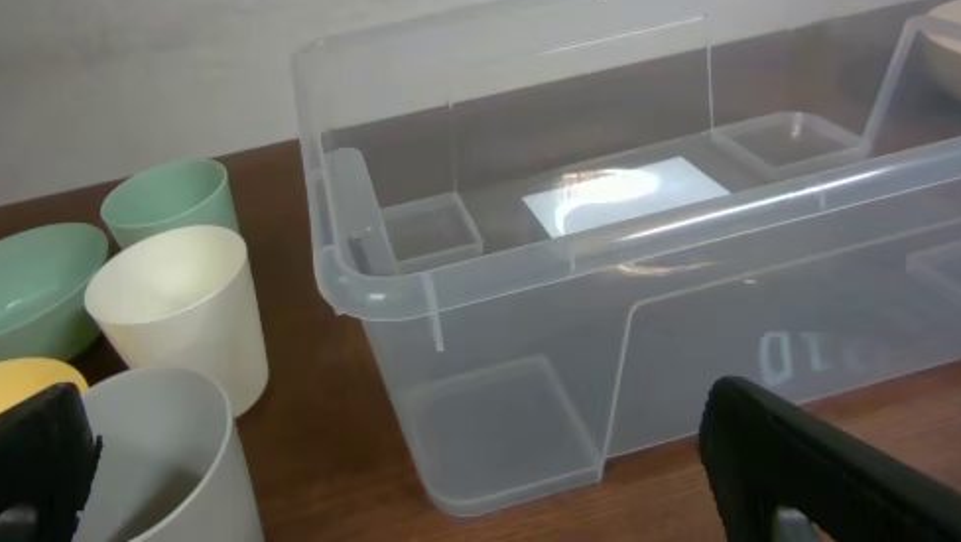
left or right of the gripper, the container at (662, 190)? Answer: right
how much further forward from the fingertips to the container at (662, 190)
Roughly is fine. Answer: about 0.32 meters
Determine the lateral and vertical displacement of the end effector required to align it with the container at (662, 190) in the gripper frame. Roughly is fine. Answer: 0.18 meters right, then 0.12 meters down
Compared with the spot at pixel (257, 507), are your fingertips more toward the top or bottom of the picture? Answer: top
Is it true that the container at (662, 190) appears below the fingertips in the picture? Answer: no
